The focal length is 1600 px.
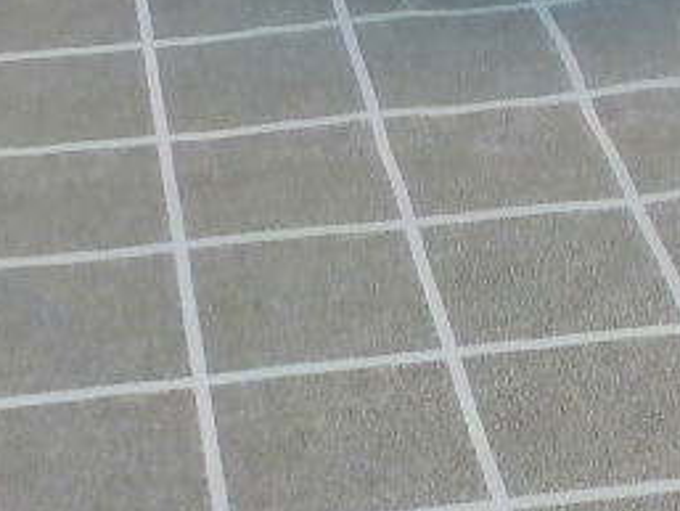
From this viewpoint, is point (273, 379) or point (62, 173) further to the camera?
point (62, 173)

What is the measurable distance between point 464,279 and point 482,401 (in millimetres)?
34

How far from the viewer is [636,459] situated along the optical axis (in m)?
0.29

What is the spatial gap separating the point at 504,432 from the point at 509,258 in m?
0.05

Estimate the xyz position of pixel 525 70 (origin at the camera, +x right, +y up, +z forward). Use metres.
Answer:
(0.043, 0.043, 0.379)

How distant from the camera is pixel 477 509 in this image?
27.7 cm

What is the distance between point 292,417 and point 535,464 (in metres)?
0.04

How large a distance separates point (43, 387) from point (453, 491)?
79 mm

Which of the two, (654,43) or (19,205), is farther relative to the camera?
(654,43)

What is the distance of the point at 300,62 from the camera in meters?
0.38

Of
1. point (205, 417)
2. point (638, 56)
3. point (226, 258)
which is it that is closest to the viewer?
point (205, 417)

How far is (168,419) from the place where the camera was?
0.958 ft

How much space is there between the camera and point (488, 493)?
28.0 cm

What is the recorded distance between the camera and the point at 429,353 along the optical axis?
0.31 m

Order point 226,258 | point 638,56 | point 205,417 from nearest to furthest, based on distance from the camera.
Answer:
point 205,417, point 226,258, point 638,56

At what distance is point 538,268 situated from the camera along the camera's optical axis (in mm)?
325

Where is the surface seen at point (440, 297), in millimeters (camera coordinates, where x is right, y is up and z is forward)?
(20, -8, 319)

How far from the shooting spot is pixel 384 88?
373 millimetres

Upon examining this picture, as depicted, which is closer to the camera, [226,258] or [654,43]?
[226,258]

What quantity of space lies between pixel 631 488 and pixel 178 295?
9.7cm

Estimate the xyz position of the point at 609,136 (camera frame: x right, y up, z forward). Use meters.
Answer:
(0.059, 0.026, 0.360)

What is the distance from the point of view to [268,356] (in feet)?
1.00

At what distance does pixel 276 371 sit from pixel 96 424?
0.04 m
